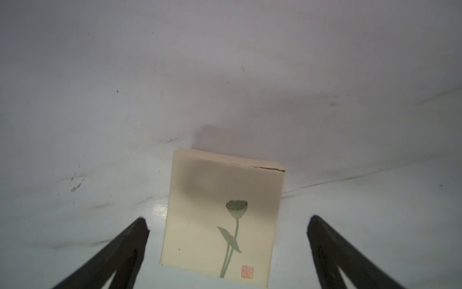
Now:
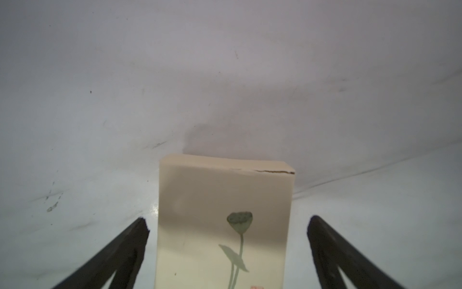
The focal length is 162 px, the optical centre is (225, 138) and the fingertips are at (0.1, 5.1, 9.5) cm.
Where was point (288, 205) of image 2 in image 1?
[278, 198]
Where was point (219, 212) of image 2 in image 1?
[220, 199]
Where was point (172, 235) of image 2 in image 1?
[178, 216]
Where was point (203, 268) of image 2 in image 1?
[203, 244]
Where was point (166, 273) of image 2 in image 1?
[173, 246]
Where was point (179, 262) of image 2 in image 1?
[184, 237]
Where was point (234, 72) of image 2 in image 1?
[239, 82]
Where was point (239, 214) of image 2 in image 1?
[236, 202]
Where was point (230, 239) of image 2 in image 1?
[228, 222]
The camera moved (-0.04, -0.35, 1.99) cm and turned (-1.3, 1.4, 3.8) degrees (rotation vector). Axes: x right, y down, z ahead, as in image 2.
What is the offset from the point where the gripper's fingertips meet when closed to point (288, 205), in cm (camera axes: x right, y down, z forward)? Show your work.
In image 1: (278, 198)
Lens distortion: small
Corrected for the turn = (278, 198) rotated by (1.3, -1.4, -3.8) degrees = (277, 190)
Shift in y = 190 - 205 = -15 px
Pixels from centre = 190 - 138 = 52 px
Depth = (focal length × move down - pixels from centre × move ahead) / shift = (162 × (-0.35) - 52 × 1.99) / (-15) = (-56.7 - 103.48) / (-15) = -160.18 / (-15) = 10.7 cm
Right of the camera ≈ 4.2 cm
Down from the camera ≈ 4.1 cm
From the fingertips = (right, down, depth) - fingertips = (4.2, 4.1, 10.7) - (0.1, 5.1, 9.5) = (4.1, -1.0, 1.2) cm
Between the fingers? no
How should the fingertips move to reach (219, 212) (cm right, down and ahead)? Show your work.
In image 1: (220, 199)
Lens distortion: small
Corrected for the turn = (220, 199) rotated by (1.3, -1.4, -3.8) degrees = (220, 195)
Shift in y = 195 - 212 = -17 px
Pixels from centre = 195 - 138 = 57 px
Depth = (focal length × move down - pixels from centre × move ahead) / shift = (162 × (-0.35) - 57 × 1.99) / (-17) = (-56.7 - 113.43) / (-17) = -170.13 / (-17) = 10.0 cm
Right of the camera ≈ -0.4 cm
Down from the camera ≈ 4.3 cm
From the fingertips = (right, down, depth) - fingertips = (-0.4, 4.3, 10.0) - (0.1, 5.1, 9.5) = (-0.5, -0.8, 0.5) cm
Between the fingers? maybe
